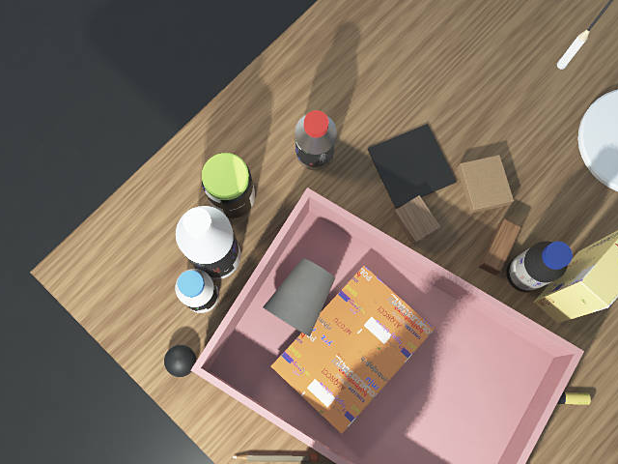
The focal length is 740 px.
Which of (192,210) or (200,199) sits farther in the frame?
(200,199)

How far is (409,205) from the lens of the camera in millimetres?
960

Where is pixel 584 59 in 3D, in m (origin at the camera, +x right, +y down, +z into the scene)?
(0.384, -0.240, 1.035)

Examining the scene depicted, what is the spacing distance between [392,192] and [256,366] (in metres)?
0.289

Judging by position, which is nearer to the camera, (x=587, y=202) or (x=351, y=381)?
(x=351, y=381)

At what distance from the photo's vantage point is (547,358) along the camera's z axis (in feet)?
3.081

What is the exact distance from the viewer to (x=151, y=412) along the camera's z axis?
1667mm

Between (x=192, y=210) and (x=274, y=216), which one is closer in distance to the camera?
(x=192, y=210)

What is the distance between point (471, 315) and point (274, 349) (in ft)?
0.839

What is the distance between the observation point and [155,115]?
5.994 ft

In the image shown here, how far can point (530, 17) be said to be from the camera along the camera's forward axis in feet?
3.440

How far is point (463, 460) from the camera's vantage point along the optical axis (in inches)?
35.83

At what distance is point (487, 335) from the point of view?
94.5 cm

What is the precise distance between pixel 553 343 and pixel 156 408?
3.431ft

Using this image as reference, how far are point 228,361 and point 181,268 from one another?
0.446ft

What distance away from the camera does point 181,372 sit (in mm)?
901

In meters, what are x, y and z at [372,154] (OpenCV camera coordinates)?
(0.085, -0.105, 0.997)
